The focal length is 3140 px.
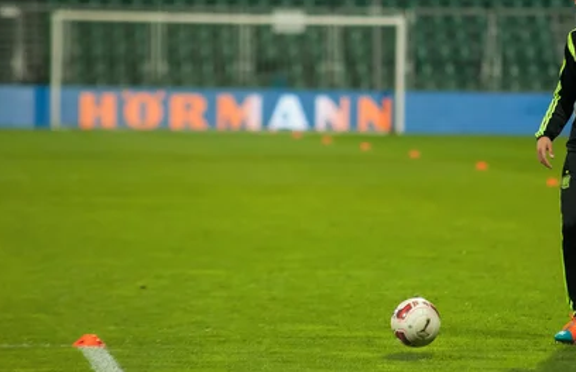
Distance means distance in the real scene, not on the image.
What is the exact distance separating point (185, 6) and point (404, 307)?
63007 millimetres

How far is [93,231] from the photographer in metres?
29.5

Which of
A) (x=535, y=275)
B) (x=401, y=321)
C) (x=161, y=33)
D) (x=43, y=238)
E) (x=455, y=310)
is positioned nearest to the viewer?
(x=401, y=321)

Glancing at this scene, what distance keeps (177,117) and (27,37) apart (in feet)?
20.9

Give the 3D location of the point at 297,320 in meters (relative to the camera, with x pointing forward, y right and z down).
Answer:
(18.84, 0.06, 0.81)

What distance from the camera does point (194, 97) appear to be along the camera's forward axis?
245 ft

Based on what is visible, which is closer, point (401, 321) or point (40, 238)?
point (401, 321)

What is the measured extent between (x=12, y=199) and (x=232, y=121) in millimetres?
38577

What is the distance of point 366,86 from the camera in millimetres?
77463

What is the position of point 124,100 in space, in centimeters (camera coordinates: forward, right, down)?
(7443, -387, -203)

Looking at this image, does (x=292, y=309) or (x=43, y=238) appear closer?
(x=292, y=309)

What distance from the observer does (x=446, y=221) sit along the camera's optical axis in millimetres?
32138

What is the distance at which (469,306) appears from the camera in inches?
791

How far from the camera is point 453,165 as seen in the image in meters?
51.0

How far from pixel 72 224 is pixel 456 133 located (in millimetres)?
44587

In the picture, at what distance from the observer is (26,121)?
7403 cm

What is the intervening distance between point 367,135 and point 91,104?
6.83m

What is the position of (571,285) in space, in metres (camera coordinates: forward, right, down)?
(17.08, 1.54, 0.54)

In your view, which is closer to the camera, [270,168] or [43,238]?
[43,238]

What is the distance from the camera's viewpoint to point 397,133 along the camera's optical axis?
243ft

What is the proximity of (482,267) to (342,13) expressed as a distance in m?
53.6

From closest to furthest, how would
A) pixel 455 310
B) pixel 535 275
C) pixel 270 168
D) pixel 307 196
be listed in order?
1. pixel 455 310
2. pixel 535 275
3. pixel 307 196
4. pixel 270 168

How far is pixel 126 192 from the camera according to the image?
127ft
